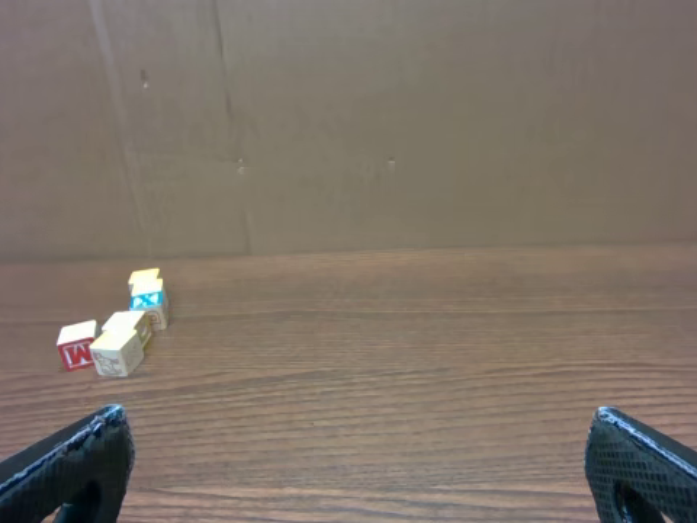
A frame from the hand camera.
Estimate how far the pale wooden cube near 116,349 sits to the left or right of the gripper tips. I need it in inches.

Something like 8.2 in to the left.

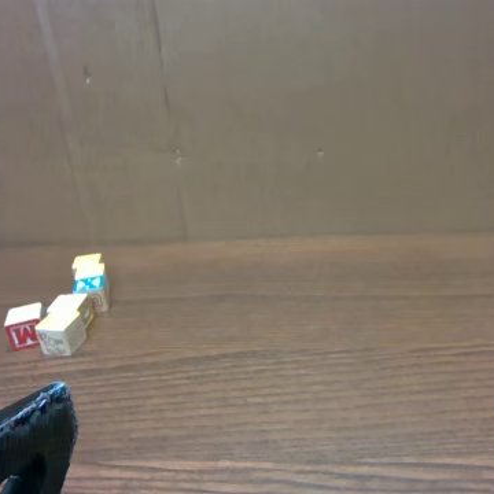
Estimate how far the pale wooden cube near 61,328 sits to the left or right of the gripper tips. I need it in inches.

Something like 8.2 in to the left.

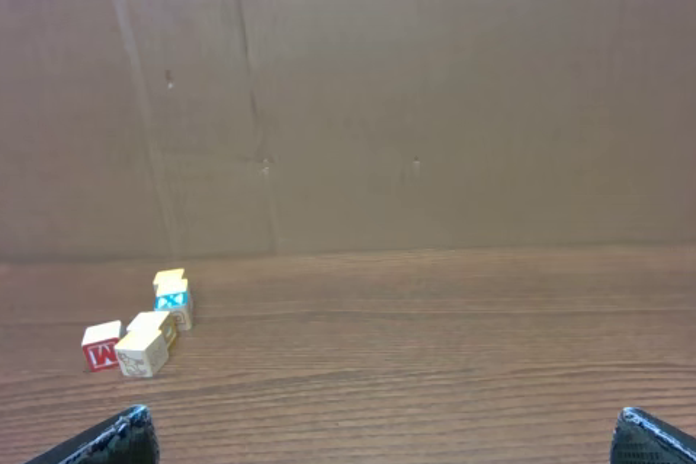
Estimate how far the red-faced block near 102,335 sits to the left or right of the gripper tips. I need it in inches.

Something like 10.0 in to the left.

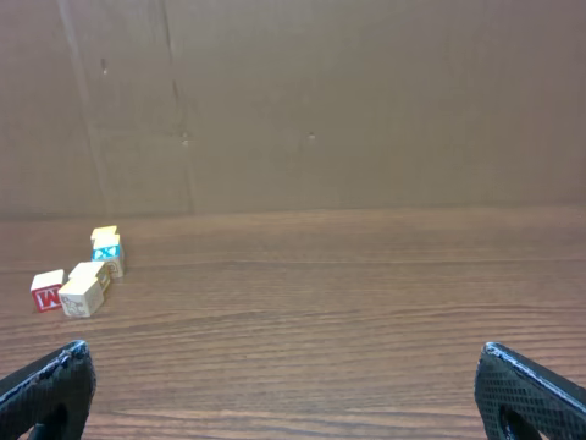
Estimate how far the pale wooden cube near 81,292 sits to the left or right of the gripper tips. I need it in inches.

Something like 8.2 in to the left.

